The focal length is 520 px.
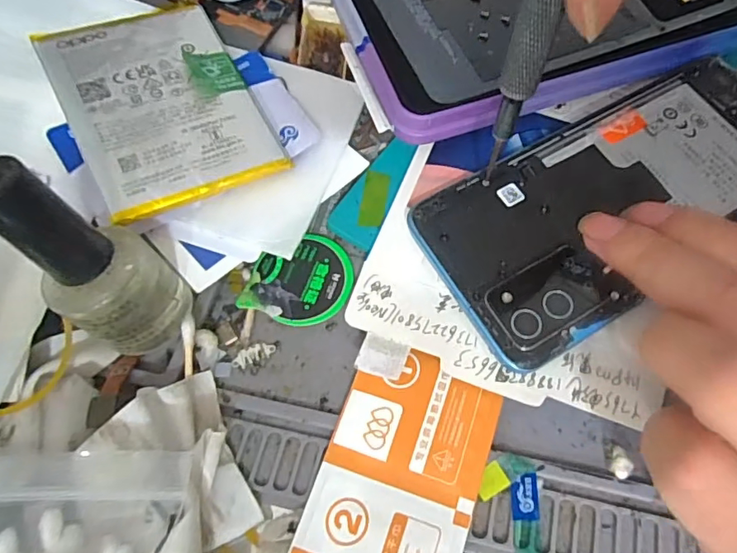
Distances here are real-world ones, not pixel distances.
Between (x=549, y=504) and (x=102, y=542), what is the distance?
130 mm

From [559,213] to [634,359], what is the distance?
0.193 ft

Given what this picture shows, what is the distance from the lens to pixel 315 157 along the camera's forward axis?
207 mm

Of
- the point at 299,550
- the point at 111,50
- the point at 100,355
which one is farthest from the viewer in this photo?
the point at 111,50

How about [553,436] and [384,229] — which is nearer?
[553,436]

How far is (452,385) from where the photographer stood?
0.569 ft

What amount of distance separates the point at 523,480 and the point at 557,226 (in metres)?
0.090

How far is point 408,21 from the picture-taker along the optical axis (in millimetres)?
222

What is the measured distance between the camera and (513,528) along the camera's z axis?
159 mm

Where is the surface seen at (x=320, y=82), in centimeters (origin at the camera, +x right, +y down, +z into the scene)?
(-1.9, -8.1, 21.8)

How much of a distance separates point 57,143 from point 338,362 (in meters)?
0.130

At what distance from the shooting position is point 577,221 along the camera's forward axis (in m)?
0.185

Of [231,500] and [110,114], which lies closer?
[231,500]

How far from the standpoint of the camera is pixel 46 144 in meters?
0.199

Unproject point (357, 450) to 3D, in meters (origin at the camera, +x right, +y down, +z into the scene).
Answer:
(-0.003, 0.057, 0.170)

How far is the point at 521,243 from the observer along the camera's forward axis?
0.184 meters

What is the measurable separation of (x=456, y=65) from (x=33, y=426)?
19.7 cm

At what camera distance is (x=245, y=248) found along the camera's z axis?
0.193 m

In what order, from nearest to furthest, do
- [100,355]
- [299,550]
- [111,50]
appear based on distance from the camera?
[299,550] → [100,355] → [111,50]

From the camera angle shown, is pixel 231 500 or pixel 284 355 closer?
pixel 231 500

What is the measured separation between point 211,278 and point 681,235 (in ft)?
0.523

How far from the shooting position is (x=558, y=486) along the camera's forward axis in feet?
0.533

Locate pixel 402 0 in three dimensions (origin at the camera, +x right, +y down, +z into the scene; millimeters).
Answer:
(16, -122, 226)
